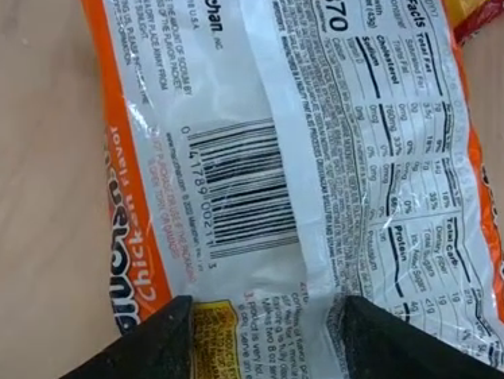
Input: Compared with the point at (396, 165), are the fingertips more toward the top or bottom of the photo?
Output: Bottom.
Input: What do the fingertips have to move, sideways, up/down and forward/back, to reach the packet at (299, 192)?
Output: Right 0.3 in, up 1.2 in, forward 0.2 in.
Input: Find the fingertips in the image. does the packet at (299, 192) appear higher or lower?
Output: Higher.
